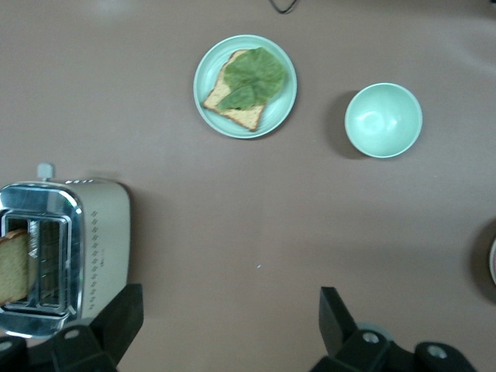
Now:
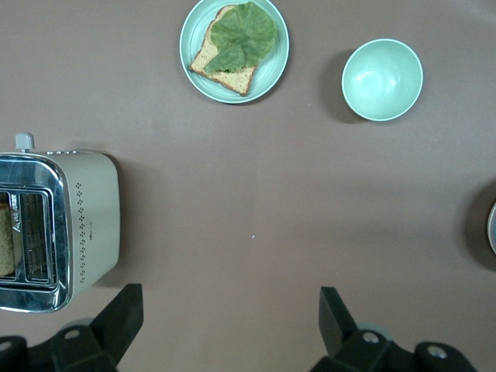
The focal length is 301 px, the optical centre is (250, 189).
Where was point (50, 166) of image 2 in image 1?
[70, 194]
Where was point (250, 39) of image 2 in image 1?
[260, 80]
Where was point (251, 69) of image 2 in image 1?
[260, 107]
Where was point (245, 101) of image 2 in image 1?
[254, 137]
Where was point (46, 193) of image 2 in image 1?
[63, 220]
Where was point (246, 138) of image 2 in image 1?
[254, 171]
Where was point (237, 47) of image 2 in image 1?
[248, 87]
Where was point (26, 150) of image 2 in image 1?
[47, 179]
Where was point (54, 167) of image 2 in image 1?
[74, 196]
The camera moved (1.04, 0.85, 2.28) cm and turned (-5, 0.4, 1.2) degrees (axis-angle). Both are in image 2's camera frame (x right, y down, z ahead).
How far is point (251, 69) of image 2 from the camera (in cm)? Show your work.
Match in image 1: (260, 107)
Lens distortion: small
Corrected for the turn = (260, 107) rotated by (5, -0.4, -1.2) degrees = (256, 78)
Shift in y = 78 − 69 = 9 px, too small to triangulate
Depth ≈ 54.5 cm
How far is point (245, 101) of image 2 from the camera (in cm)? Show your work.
Match in image 1: (254, 137)
Lens distortion: small
Corrected for the turn = (254, 137) rotated by (5, -0.4, -1.2) degrees = (251, 109)
Shift in y = 109 − 101 = 8 px, too small to triangulate
Depth ≈ 55.7 cm
